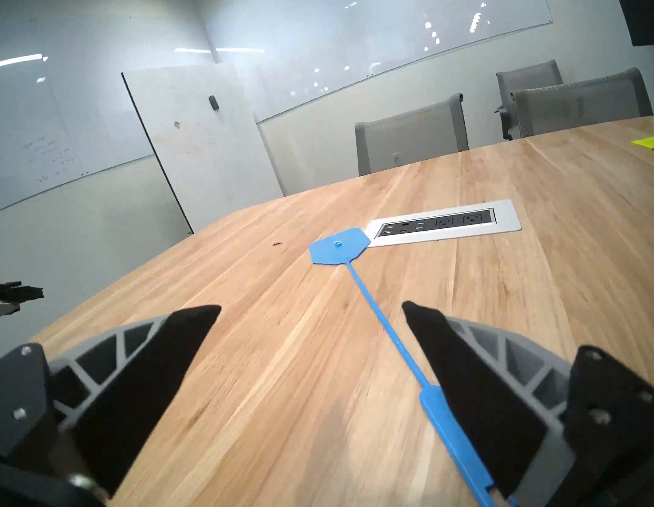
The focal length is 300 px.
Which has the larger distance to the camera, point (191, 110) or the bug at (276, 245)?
point (191, 110)
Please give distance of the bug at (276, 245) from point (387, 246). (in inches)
10.8 inches
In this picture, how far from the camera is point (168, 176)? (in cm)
202.0 centimetres
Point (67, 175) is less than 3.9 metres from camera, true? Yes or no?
yes
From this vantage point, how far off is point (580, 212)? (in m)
0.366 metres
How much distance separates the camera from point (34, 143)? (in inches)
56.7 inches
